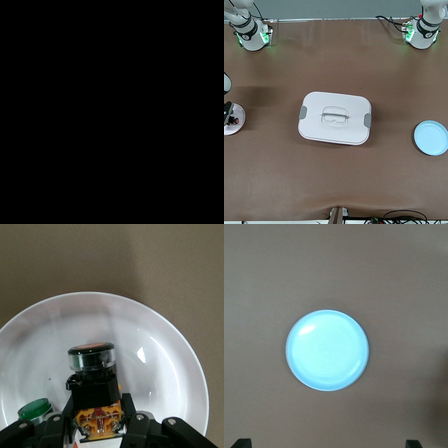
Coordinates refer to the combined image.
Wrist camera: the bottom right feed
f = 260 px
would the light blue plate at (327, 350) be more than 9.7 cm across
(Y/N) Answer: Y
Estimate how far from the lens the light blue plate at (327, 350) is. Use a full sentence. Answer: The light blue plate at (327, 350) appears at a camera distance of 61.0 cm.
